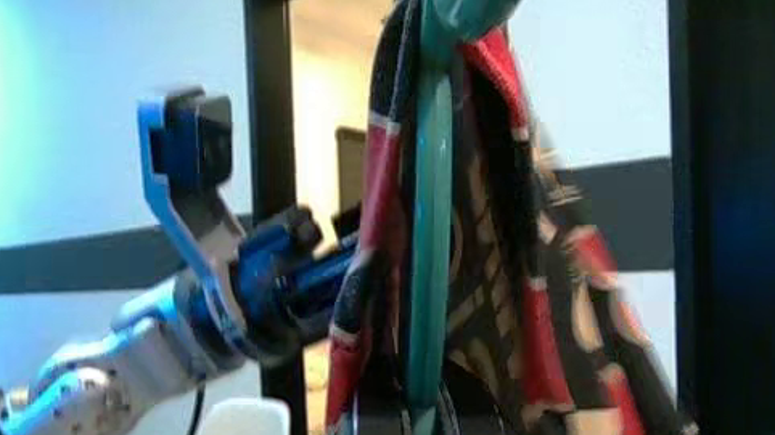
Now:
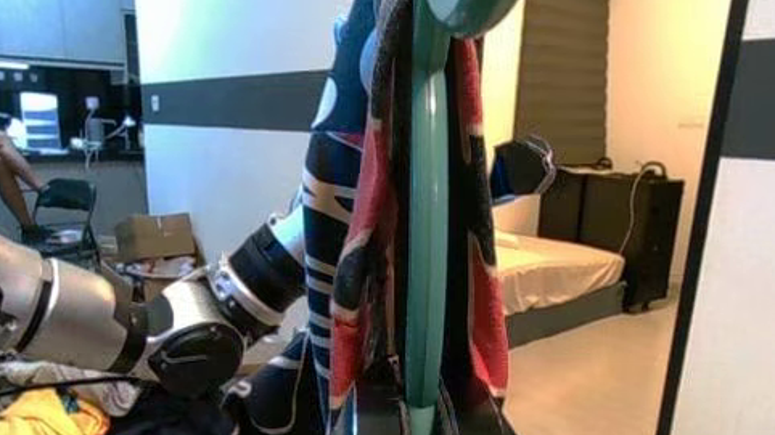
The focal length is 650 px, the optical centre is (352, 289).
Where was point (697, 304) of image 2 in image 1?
hidden
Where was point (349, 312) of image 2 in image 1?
moved
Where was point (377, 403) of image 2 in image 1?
on the gripper
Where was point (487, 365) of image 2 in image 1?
on the gripper
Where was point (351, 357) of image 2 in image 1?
on the gripper
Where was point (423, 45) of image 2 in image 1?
on the gripper
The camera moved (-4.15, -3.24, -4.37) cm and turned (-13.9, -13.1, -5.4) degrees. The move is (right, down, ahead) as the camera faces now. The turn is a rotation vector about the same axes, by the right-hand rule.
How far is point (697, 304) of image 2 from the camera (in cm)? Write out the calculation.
Same point in image 1: hidden, so can't triangulate
Depth by eye ≈ 124.0 cm
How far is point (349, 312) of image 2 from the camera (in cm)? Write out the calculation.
Same point in image 1: it moved, so can't triangulate
Depth by eye ≈ 9.4 cm
